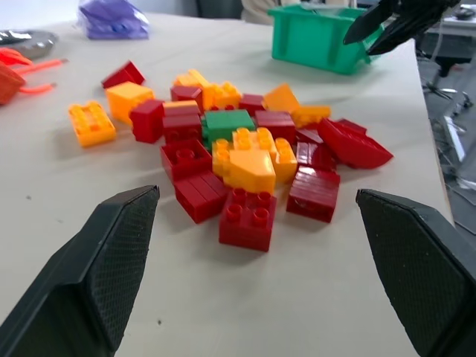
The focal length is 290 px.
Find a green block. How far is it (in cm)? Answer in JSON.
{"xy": [220, 123], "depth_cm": 24.8}
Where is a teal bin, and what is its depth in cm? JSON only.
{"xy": [309, 46], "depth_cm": 45.6}
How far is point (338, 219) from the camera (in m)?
0.199
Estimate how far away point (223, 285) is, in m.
0.157
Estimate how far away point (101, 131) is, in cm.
25.9
